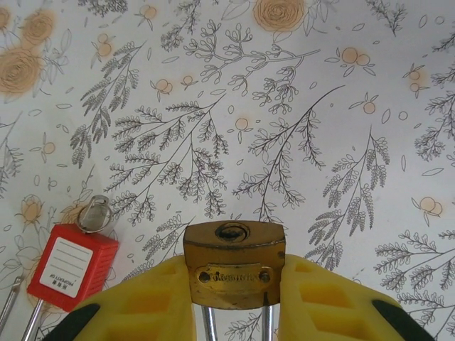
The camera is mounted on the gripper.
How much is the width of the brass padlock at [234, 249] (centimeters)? 2.9 centimeters
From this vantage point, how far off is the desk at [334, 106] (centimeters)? 19.5 centimeters
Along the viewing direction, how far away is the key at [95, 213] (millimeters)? 197 millimeters
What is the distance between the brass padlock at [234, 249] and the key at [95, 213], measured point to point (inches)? 6.0 inches
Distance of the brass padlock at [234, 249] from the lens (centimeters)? 8.0 centimeters
